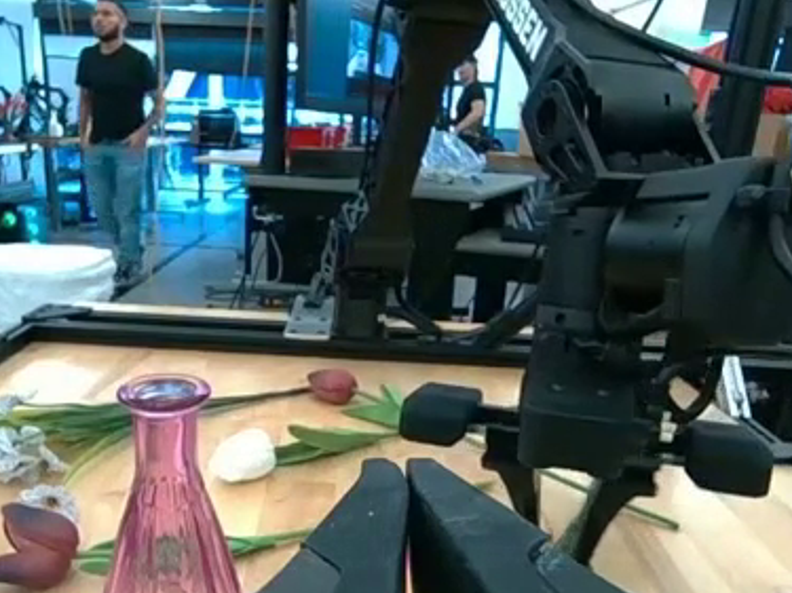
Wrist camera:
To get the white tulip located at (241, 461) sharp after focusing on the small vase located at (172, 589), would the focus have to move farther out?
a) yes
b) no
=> a) yes
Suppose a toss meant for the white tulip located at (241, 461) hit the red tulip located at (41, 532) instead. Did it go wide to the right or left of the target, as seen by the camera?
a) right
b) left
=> b) left
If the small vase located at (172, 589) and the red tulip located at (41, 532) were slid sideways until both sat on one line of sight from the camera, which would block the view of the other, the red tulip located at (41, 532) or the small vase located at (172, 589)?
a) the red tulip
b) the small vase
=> b) the small vase
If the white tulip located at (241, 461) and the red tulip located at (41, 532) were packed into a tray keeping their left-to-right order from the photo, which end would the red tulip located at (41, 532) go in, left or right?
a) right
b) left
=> b) left
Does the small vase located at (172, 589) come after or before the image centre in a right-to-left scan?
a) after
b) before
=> a) after
